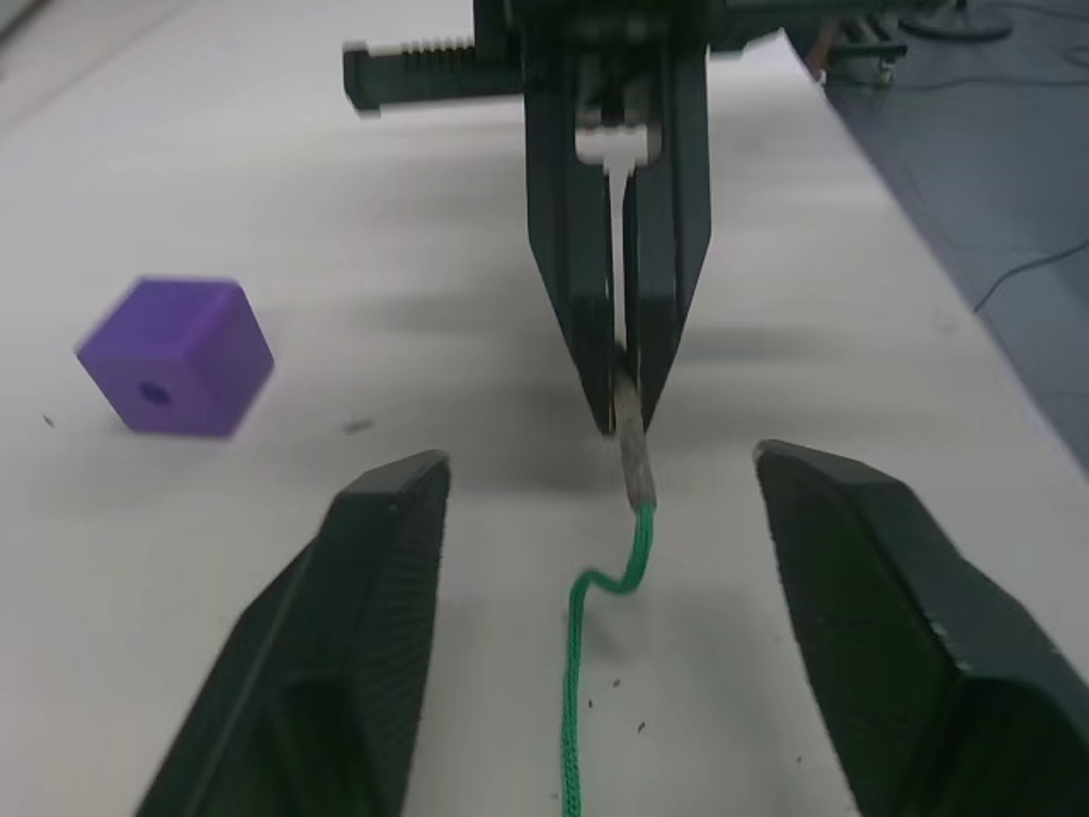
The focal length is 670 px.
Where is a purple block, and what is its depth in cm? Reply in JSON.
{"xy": [176, 356], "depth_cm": 15.0}
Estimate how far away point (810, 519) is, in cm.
8.0
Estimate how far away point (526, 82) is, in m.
0.133
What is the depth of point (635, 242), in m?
0.123
